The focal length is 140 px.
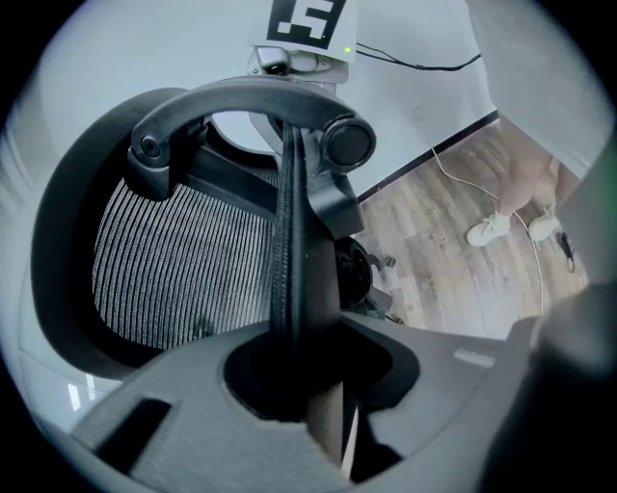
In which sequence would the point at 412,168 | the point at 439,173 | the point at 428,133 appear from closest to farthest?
the point at 428,133
the point at 439,173
the point at 412,168

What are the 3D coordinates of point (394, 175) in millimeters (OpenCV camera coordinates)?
(663, -553, 992)

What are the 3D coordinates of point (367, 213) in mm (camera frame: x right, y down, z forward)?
(491, -279, 1189)

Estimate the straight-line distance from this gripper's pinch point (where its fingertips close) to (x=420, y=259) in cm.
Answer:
98.5

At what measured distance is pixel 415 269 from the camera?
820mm

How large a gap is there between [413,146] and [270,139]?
109.4 centimetres

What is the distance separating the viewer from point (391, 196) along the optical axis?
3.416 feet

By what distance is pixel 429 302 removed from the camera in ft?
2.31

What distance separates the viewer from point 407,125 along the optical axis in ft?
2.07

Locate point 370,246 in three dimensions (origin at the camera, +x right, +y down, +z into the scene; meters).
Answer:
(0.477, 0.003, 1.107)

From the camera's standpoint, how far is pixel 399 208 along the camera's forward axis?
0.98 metres

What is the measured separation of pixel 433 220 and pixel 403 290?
1.632 ft

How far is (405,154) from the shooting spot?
2.689 ft

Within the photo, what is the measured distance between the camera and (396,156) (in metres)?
0.84

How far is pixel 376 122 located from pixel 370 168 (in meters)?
0.34

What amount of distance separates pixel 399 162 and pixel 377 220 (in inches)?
18.75

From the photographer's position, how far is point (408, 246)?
34.78 inches

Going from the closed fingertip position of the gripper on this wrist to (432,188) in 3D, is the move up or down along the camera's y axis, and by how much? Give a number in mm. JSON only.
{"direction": "up", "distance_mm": 453}

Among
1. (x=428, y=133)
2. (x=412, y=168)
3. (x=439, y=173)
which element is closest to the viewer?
(x=428, y=133)

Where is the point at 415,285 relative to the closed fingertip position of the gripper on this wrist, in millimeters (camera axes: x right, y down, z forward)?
(657, 201, 686)

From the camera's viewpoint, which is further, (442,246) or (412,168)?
(412,168)

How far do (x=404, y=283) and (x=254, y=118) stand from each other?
3.516 feet

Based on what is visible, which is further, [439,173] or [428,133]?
[439,173]

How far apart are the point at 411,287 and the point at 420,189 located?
69.6 cm

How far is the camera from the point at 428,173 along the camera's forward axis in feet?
2.71
